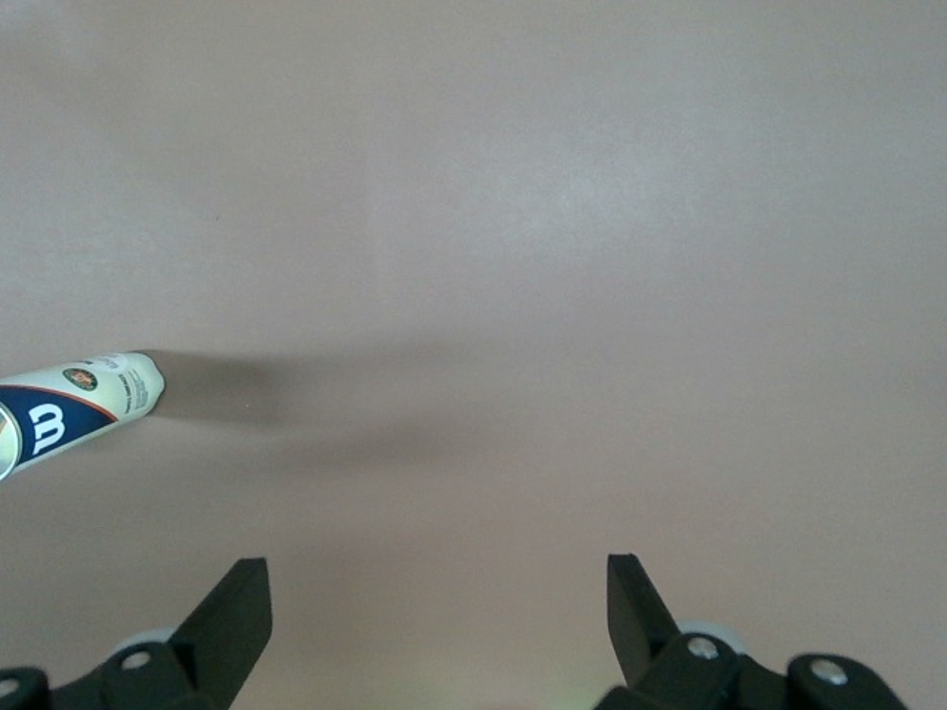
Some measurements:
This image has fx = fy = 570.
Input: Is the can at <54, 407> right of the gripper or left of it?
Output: Left
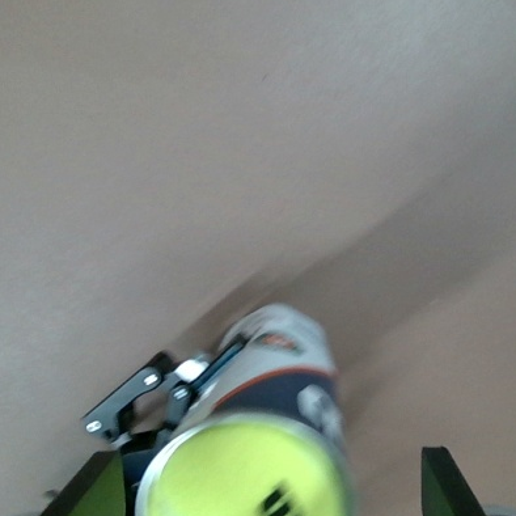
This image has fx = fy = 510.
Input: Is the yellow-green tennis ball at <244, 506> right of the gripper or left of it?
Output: Left
